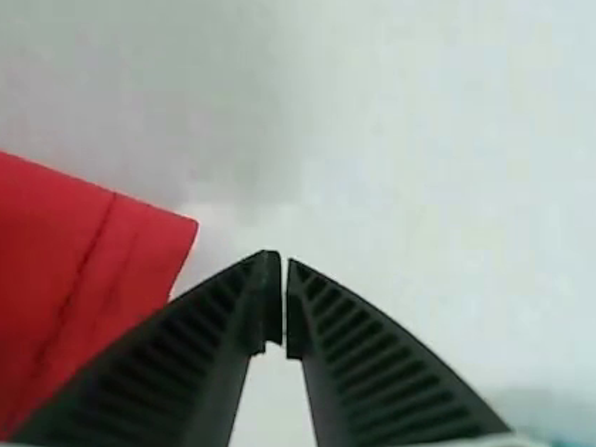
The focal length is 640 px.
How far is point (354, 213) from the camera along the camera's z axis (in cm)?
14.1

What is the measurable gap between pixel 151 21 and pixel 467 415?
0.305 feet

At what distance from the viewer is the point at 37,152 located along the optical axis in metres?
0.136

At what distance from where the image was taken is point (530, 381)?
15.4cm

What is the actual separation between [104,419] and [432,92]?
89 mm

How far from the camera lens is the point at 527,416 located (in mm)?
157

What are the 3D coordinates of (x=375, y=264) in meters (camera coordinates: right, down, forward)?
(0.017, 0.009, 0.144)

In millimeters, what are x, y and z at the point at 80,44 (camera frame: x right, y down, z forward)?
(-44, -36, 128)

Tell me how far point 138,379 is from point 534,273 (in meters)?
0.093

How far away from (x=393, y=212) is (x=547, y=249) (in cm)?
3.6

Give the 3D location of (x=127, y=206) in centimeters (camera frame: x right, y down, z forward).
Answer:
(-3.7, -0.4, 14.0)

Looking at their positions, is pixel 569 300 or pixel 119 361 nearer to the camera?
pixel 119 361

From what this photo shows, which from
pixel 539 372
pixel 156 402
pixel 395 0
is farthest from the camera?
pixel 539 372

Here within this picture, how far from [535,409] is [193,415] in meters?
0.099

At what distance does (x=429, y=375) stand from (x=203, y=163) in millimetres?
67

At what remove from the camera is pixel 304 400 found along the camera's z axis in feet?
0.501

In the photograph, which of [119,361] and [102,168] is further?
[102,168]

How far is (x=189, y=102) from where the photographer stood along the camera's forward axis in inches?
5.22

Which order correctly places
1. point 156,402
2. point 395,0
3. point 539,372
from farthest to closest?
point 539,372, point 395,0, point 156,402

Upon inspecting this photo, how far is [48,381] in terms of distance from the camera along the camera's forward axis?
152mm

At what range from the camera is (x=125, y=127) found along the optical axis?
0.440ft

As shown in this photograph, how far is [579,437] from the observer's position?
16.1 centimetres
